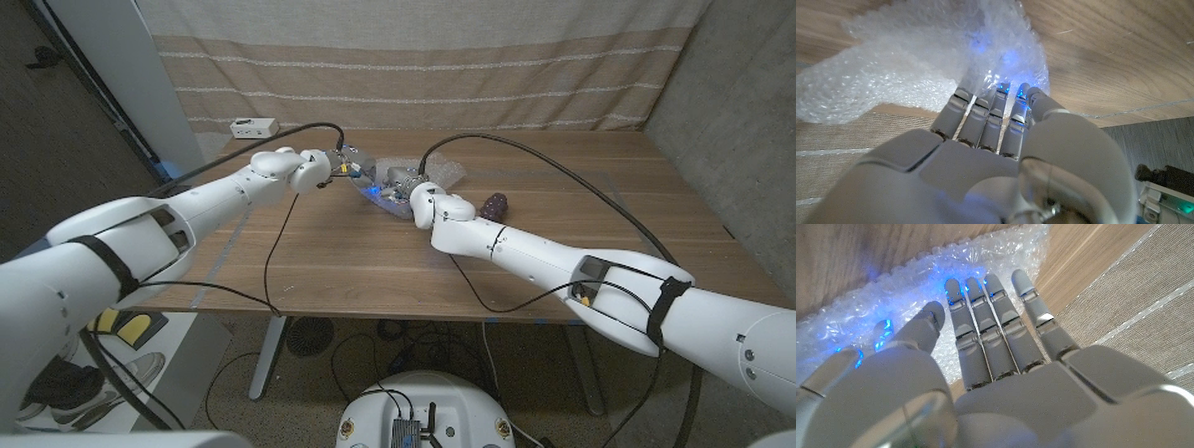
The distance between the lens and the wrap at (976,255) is 0.146 m.
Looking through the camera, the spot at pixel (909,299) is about 0.138 m away.
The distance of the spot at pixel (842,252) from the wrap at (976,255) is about 0.087 m.
